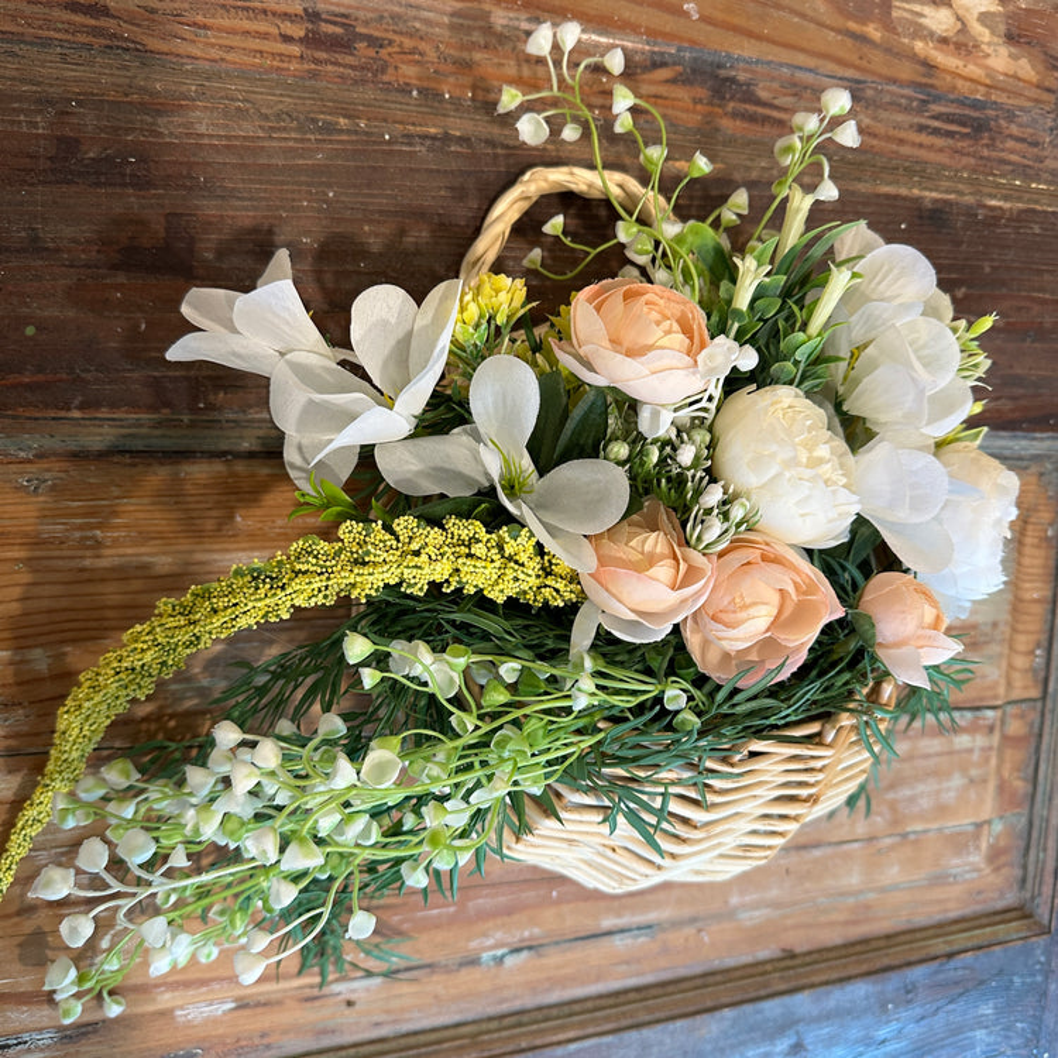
Work out how long the peach ranunculus flower at pixel column 643, row 342 is. 5.9 centimetres
Depth estimate for the white bell flower at pixel column 511, row 466, please. 48.6 centimetres
How long is the white rose at pixel column 974, row 526 from one end to the other? 6.7 centimetres
I want to know how far the white fabric petal at pixel column 226, row 351 is from the camera. 49.4 centimetres
The white fabric petal at pixel column 226, row 351 — real length? 4.2 centimetres
